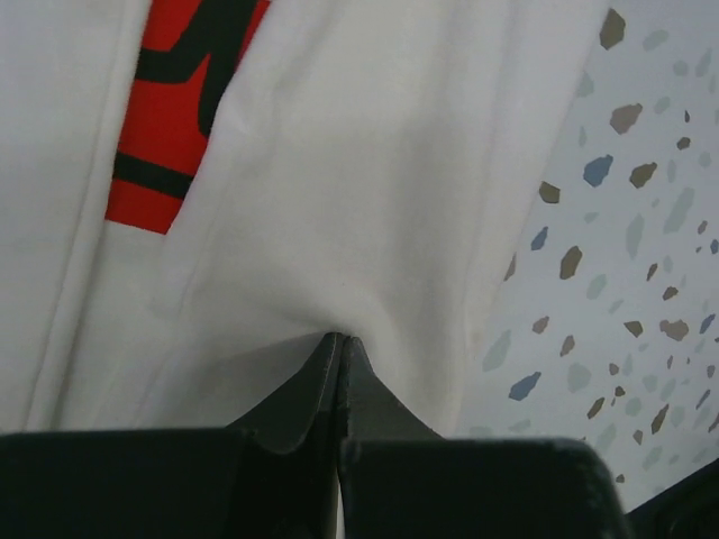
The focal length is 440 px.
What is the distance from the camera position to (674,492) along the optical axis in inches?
11.73

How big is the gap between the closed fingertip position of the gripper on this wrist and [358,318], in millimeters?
11

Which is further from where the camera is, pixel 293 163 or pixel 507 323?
pixel 507 323

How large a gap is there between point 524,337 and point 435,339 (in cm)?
5.3

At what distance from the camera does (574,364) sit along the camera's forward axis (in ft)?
0.708

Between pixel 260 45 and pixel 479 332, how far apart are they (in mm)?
128

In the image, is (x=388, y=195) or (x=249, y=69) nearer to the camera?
(x=249, y=69)

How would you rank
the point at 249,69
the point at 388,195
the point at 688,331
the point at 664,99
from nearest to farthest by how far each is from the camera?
the point at 249,69 → the point at 388,195 → the point at 664,99 → the point at 688,331

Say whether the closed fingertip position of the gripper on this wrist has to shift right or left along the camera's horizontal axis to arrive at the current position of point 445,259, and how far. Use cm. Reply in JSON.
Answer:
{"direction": "right", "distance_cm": 3.6}

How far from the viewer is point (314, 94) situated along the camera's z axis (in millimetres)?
124

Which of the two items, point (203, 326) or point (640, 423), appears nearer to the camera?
point (203, 326)

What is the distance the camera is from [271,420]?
79mm

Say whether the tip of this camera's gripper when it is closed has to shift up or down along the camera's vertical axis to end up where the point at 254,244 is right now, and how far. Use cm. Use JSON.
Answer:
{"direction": "up", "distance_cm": 3.3}

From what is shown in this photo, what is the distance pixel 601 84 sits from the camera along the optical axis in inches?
7.05

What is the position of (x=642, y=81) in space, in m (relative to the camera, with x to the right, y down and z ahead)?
(0.120, -0.084, 0.189)

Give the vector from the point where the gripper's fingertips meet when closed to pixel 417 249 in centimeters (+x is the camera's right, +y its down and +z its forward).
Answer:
(2.6, -3.3, 0.5)

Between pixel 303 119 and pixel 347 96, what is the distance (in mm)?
15

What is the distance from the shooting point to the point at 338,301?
143mm

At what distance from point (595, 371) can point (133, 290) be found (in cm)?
21.7

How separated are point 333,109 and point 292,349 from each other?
0.075m

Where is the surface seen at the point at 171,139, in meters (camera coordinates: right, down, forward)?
(-0.052, -0.035, 0.115)

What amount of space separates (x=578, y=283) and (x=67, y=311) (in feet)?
0.647

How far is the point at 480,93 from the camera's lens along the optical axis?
14.8cm

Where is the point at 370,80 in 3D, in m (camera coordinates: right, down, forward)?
(0.001, -0.058, 0.130)

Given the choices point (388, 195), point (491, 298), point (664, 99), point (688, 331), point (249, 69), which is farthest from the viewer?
point (688, 331)

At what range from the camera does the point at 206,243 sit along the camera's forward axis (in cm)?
12.2

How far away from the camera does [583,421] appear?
0.232m
